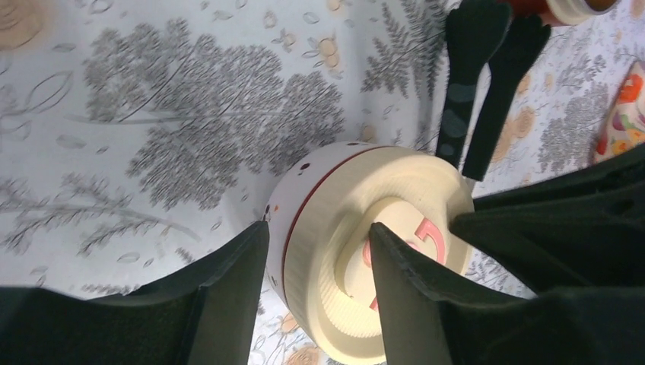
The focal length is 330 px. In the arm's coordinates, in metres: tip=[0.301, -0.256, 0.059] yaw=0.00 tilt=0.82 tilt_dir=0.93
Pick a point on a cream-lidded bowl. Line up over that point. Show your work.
Cream-lidded bowl: at (359, 184)
Spot straight below the gripper: (319, 227)
Error right in the picture ~ 0.013 m
Error up in the picture ~ 0.021 m
Picture right, in the arm's axes = (cos(yaw), sin(yaw)) = (cos(0.00), sin(0.00)) = (1.000, 0.000)
Picture up, in the arm's axes = (-sin(yaw), cos(yaw)) = (0.000, 1.000)
Move = error right * picture right + error up * picture up = 0.013 * (1.000, 0.000) + 0.021 * (0.000, 1.000) = (0.013, 0.021) m
New position = tip + move = (0.301, -0.256) + (0.013, 0.021) = (0.314, -0.235) m
Distance to move = sqrt(0.013**2 + 0.021**2) = 0.025 m
Lined up before moving (within 0.02 m)? 0.025 >= 0.02, so no
